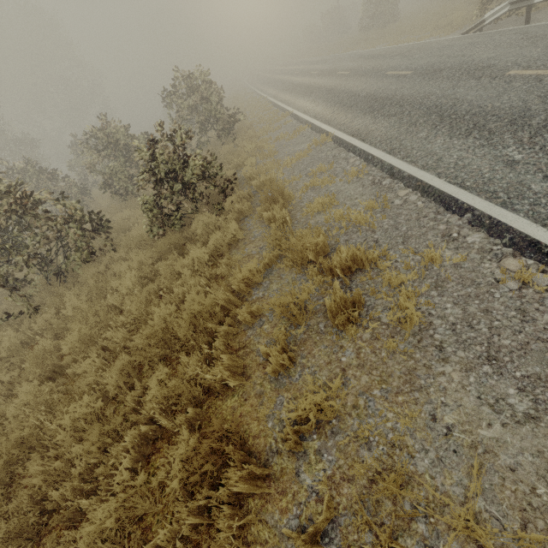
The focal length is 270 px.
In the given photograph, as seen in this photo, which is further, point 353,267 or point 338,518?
point 353,267

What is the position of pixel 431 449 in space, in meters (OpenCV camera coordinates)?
(1.28, 1.43, 2.23)

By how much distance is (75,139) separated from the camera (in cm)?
1855

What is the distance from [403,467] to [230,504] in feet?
5.48

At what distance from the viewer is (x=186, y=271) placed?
562 centimetres

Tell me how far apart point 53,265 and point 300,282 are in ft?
25.1

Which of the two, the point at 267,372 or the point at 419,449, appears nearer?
the point at 419,449

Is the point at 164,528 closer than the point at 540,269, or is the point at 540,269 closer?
the point at 164,528

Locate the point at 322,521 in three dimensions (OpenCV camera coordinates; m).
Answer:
(0.37, 1.89, 2.09)

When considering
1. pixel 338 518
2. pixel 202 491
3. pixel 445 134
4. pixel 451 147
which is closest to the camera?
pixel 338 518

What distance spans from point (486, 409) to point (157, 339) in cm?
404

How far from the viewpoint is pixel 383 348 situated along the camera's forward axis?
3006mm

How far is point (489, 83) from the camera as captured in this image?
6422 mm

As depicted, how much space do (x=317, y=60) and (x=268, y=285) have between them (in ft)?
96.8

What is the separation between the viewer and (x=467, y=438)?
219 centimetres

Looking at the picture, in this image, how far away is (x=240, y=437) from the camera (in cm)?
305

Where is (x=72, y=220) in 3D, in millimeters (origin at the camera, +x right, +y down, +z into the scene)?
(-5396, -1432, 7332)

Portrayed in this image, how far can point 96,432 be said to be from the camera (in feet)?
10.8

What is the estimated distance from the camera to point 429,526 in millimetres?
1935

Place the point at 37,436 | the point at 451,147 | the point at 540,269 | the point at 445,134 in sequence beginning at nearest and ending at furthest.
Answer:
1. the point at 540,269
2. the point at 37,436
3. the point at 451,147
4. the point at 445,134

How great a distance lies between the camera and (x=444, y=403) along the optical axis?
7.95ft
